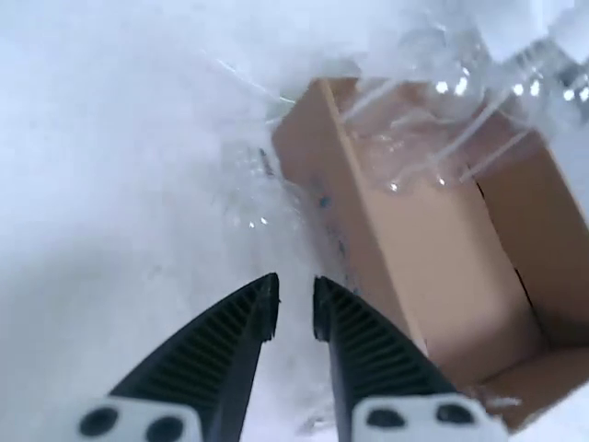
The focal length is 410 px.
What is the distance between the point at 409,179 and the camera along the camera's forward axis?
27.6 centimetres

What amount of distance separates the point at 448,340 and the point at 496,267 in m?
0.071

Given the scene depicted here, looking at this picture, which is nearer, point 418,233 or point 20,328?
point 20,328

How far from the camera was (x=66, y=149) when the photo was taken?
0.175 meters

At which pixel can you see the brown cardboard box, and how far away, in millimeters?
(451, 267), 272 millimeters

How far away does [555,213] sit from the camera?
26.0 centimetres

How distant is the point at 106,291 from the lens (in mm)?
171

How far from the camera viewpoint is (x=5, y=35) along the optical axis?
178 mm

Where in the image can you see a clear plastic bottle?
(249, 191)

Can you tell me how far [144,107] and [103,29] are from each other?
0.043 meters

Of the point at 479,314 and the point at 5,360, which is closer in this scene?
the point at 5,360

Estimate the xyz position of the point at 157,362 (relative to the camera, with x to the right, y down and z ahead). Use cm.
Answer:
(-3.3, 3.2, 9.3)

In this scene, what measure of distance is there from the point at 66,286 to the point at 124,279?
0.021 metres

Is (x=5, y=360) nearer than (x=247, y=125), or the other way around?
(x=5, y=360)

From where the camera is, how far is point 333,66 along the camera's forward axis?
273mm

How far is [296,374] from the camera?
7.61 inches

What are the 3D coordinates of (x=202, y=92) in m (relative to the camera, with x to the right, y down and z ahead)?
(-0.052, -0.067, 0.216)

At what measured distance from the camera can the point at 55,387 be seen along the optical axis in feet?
0.495
